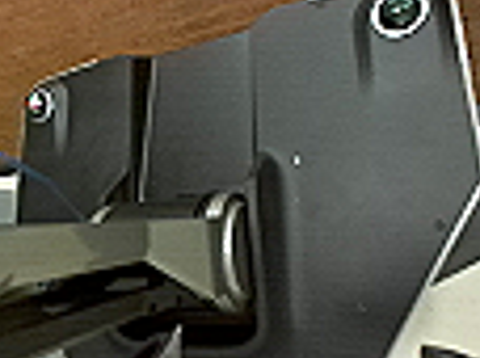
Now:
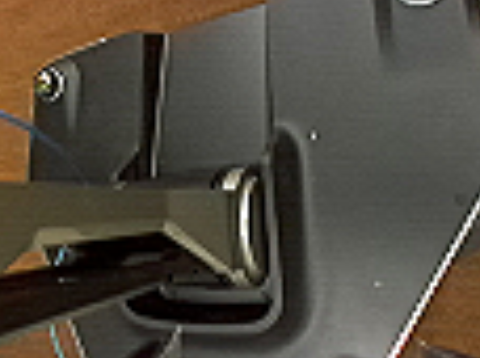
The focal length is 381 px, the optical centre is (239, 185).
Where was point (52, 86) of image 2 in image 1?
[42, 107]
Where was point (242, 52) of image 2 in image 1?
[228, 77]
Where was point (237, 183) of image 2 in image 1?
[221, 209]
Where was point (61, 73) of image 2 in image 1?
[51, 95]
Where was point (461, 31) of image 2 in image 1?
[436, 62]
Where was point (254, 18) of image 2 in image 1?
[239, 44]
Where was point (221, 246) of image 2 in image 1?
[204, 272]
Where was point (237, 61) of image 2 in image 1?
[224, 85]
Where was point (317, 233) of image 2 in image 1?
[302, 257]
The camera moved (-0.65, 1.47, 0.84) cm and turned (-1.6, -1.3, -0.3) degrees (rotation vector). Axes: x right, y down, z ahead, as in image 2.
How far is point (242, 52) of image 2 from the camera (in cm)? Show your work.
Same point in image 1: (228, 77)
Lens distortion: small
Corrected for the turn = (228, 77) rotated by (1.6, 1.3, 0.3) degrees = (237, 65)
Shift in y = 65 - 52 = 13 px
Pixels from centre = 65 - 185 = -120 px
Depth = (focal length × move down - pixels from centre × move ahead) / shift = (381 × 1.47 - (-120) × 0.84) / 13 = (560.07 - (-100.8)) / 13 = 660.87 / 13 = 50.8 cm
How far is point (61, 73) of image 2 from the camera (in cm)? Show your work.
Same point in image 1: (51, 95)
Lens distortion: small
Corrected for the turn = (51, 95) rotated by (1.6, 1.3, 0.3) degrees = (61, 84)
Shift in y = 84 - 73 = 11 px
Pixels from centre = 84 - 185 = -101 px
Depth = (focal length × move down - pixels from centre × move ahead) / shift = (381 × 1.47 - (-101) × 0.84) / 11 = (560.07 - (-84.84)) / 11 = 644.91 / 11 = 58.6 cm
